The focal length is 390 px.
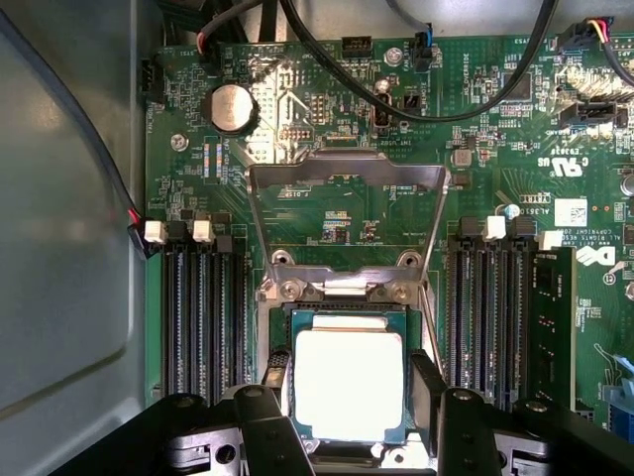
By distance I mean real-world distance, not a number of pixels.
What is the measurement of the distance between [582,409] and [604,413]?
17 millimetres

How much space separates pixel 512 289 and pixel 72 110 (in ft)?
0.59

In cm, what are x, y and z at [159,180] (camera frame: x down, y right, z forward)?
(-2.8, -7.1, 17.7)

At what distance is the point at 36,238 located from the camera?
0.12 metres

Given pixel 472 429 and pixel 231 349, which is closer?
pixel 472 429

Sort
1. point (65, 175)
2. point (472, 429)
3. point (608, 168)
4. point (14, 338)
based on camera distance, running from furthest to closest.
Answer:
point (608, 168) → point (65, 175) → point (14, 338) → point (472, 429)

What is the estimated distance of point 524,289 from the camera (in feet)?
0.53

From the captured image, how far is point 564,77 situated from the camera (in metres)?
0.16

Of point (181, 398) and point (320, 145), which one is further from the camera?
point (320, 145)

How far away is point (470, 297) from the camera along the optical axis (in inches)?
6.47

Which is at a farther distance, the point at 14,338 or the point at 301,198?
the point at 301,198

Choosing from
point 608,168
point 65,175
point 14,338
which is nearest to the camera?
point 14,338

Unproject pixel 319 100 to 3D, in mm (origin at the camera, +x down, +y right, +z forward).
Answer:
(-62, 1, 171)

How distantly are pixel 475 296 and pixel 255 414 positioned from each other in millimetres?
109

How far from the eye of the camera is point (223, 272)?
0.562 feet

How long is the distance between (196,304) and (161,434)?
3.52 inches

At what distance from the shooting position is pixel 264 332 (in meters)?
0.17

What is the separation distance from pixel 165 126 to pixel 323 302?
107mm

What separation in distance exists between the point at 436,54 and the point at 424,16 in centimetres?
2.9

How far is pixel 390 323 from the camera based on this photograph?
0.508 feet

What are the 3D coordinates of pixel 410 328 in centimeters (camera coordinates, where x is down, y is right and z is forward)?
(3.7, 4.0, 16.6)

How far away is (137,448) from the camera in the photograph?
0.265 ft

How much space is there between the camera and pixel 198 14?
5.64 inches
